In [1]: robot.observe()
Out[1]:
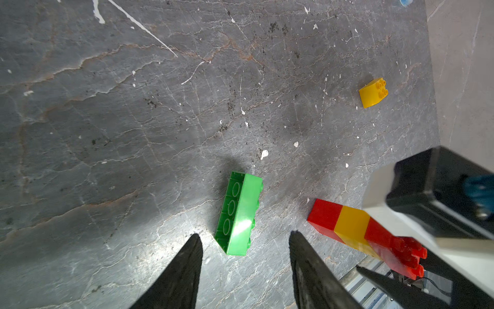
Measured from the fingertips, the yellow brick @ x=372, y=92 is thirty-two centimetres away.
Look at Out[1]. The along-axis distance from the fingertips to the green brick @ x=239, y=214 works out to four centimetres.
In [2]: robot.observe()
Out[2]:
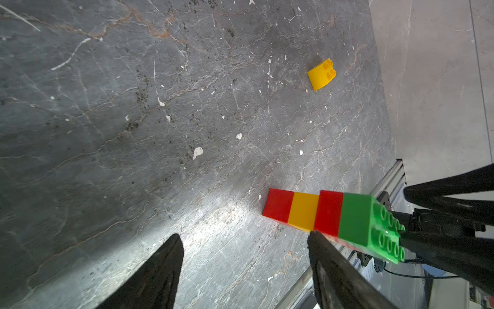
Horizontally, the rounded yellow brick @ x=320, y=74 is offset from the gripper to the right.
